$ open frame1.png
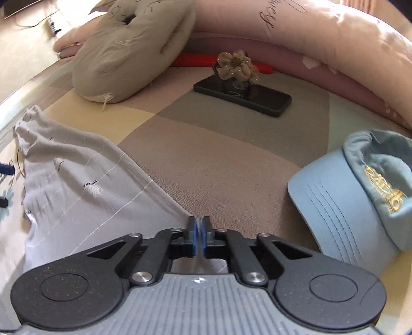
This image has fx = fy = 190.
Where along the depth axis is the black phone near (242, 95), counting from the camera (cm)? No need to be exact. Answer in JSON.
{"answer_cm": 28}

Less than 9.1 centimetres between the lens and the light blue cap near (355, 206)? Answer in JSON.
{"answer": false}

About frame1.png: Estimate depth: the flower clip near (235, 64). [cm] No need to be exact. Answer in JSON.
{"answer_cm": 26}

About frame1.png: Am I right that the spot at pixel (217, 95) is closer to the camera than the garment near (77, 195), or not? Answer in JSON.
{"answer": false}

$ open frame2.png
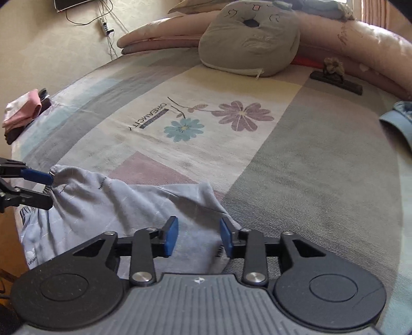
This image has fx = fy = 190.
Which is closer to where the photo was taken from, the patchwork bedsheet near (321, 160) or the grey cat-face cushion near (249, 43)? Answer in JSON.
{"answer": "patchwork bedsheet"}

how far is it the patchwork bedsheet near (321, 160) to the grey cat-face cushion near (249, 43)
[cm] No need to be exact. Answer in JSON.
{"answer_cm": 38}

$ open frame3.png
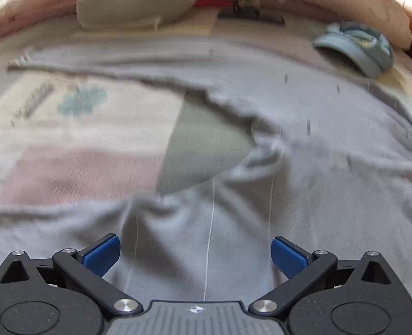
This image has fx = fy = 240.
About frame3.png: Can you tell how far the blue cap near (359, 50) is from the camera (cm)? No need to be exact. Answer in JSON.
{"answer_cm": 36}

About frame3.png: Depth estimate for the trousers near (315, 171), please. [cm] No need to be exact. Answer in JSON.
{"answer_cm": 19}

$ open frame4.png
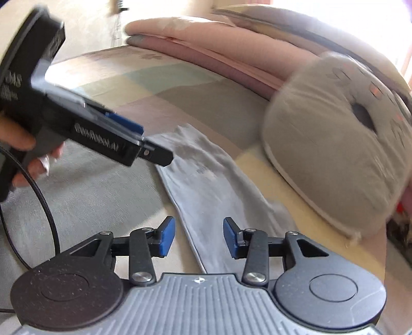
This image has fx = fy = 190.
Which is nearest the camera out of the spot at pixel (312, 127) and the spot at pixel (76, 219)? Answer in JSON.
{"answer": "spot at pixel (76, 219)"}

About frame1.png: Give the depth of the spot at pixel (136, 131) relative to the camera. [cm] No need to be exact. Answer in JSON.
{"answer_cm": 25}

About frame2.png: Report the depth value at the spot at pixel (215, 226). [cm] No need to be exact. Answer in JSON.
{"answer_cm": 18}

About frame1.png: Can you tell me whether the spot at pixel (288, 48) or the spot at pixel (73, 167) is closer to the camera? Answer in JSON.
{"answer": "spot at pixel (73, 167)"}

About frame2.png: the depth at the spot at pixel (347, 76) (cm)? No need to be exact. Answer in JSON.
{"answer_cm": 43}

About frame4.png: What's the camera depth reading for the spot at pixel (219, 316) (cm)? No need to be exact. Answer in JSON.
{"answer_cm": 4}

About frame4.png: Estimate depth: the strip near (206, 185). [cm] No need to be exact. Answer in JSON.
{"answer_cm": 23}

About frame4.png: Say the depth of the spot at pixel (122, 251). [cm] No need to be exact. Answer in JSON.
{"answer_cm": 9}

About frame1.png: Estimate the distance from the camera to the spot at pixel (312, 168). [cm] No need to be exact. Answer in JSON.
{"answer_cm": 19}

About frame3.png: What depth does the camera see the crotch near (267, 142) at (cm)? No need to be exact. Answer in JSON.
{"answer_cm": 20}

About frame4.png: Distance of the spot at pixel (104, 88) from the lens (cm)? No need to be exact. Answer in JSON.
{"answer_cm": 37}

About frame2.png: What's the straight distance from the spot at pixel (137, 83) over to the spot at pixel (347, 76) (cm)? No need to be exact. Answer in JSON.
{"answer_cm": 70}

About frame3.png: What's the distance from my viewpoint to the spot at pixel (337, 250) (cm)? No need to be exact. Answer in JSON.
{"answer_cm": 15}

